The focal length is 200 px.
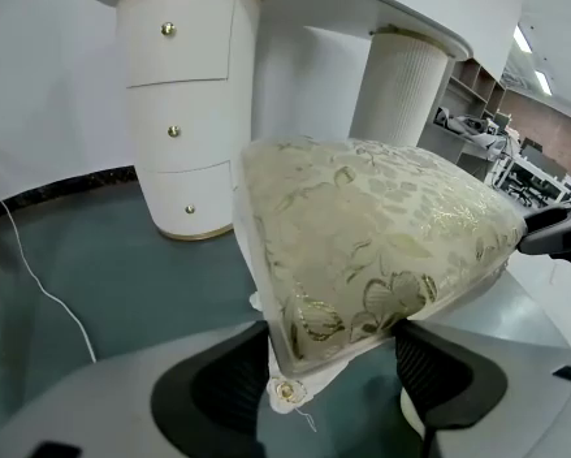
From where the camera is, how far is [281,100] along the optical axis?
86.3cm

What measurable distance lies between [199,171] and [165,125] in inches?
5.59

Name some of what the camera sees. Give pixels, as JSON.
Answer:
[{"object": "dressing table", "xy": [180, 60]}]

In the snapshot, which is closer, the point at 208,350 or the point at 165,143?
the point at 208,350

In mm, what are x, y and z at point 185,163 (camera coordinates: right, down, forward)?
(-262, -164, 489)

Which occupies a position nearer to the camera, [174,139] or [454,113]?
[174,139]

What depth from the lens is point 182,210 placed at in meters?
0.565

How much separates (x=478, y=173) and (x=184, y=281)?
5.563ft

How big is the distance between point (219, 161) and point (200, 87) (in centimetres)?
19.7

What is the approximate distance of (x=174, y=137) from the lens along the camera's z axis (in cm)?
44.0

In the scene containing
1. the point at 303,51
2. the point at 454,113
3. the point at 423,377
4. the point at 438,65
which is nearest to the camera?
the point at 423,377

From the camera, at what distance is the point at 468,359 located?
0.119ft

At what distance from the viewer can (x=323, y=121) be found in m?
0.972

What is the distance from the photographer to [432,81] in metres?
0.444

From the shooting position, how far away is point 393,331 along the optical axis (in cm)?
7.4

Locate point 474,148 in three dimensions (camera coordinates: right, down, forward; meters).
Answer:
(1.057, -0.476, 0.749)

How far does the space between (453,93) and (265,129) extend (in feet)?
4.386

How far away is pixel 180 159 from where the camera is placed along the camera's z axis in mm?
479
